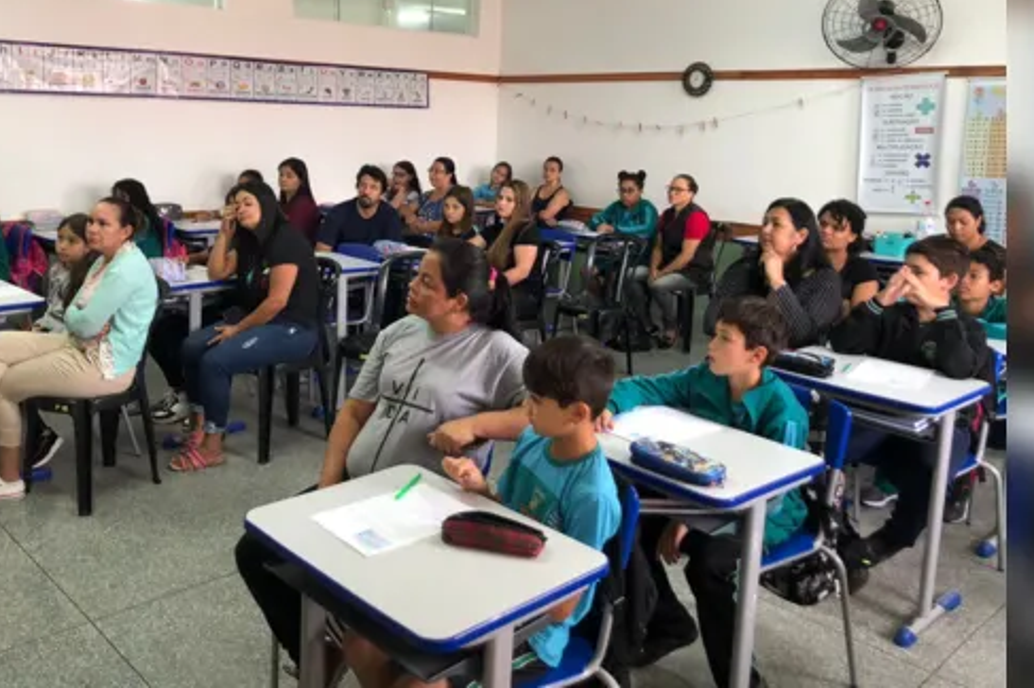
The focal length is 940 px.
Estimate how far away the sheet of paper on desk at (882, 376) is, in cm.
282.0
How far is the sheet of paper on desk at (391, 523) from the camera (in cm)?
175.3
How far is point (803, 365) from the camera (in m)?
2.86
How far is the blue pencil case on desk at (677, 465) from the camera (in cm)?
200.6
